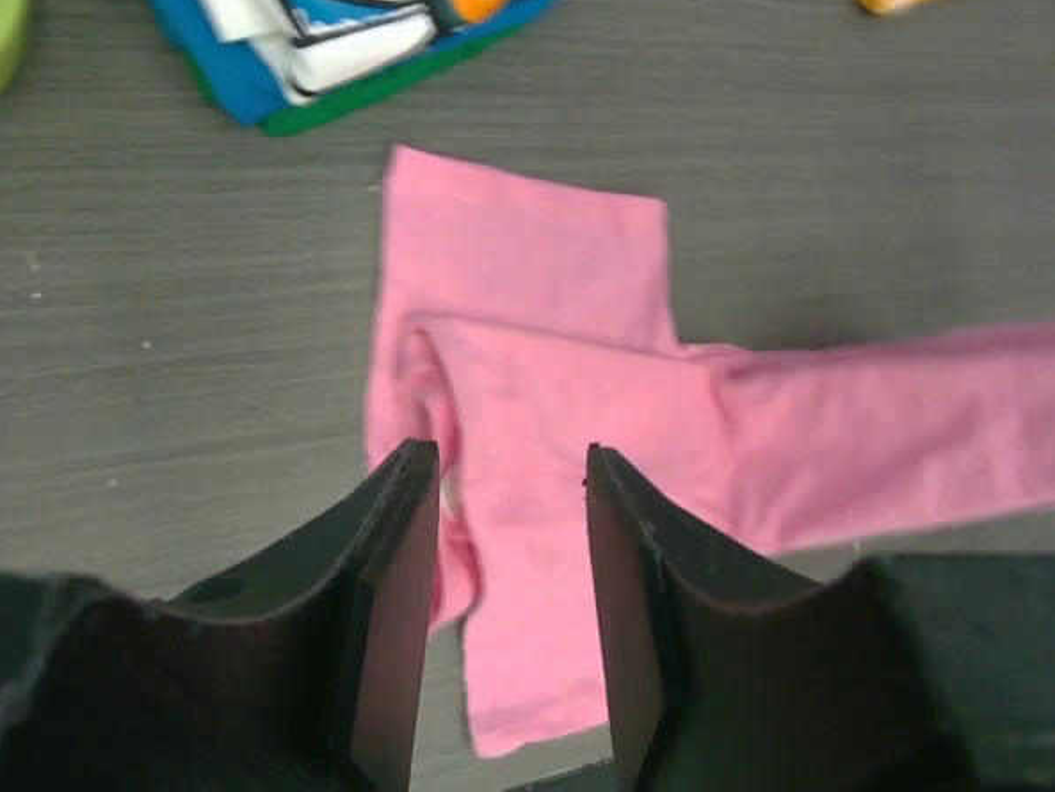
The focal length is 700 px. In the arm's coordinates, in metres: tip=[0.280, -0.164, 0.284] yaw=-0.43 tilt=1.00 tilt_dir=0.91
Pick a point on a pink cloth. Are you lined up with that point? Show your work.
Pink cloth: pixel (527, 346)
Where the gripper would land if lowered straight down: (361, 436)
Gap right in the picture ~ 0.099 m
Gap up in the picture ~ 0.055 m
Picture right, in the arm's axes = (cos(yaw), sin(yaw)) = (cos(-0.43), sin(-0.43)) = (0.909, -0.417)
Picture up, in the arm's axes = (-sin(yaw), cos(yaw)) = (0.417, 0.909)
Move = gap right * picture right + gap up * picture up = 0.099 * (0.909, -0.417) + 0.055 * (0.417, 0.909) = (0.113, 0.009) m
Target = tip + move = (0.280, -0.164) + (0.113, 0.009) = (0.393, -0.155) m
Length of the move = sqrt(0.113**2 + 0.009**2) = 0.113 m
Lined up (within 0.02 m)? 0.113 >= 0.02, so no
